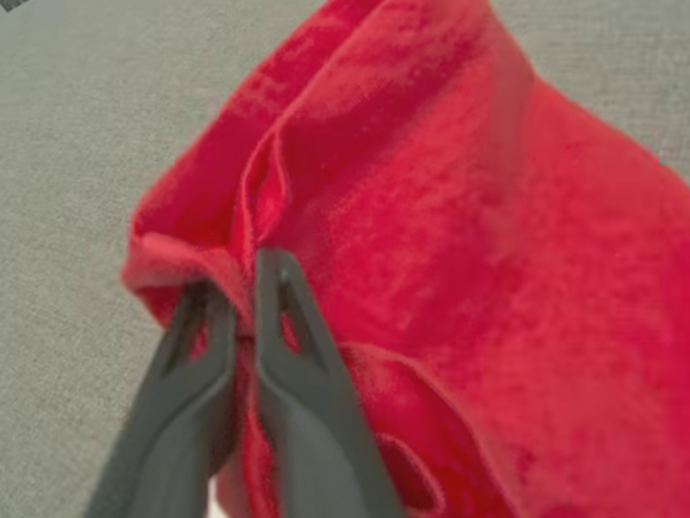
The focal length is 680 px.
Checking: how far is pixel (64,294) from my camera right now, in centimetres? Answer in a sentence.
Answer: Along the camera's viewing axis, pixel (64,294) is 28.1 centimetres out.
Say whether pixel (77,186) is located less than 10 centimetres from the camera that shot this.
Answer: Nope.
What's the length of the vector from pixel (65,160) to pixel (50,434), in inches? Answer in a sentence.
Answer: The distance of pixel (65,160) from pixel (50,434) is about 6.2 inches.
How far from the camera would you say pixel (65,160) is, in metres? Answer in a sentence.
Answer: The distance from the camera to pixel (65,160) is 0.339 metres.
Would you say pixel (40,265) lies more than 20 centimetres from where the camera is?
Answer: Yep.
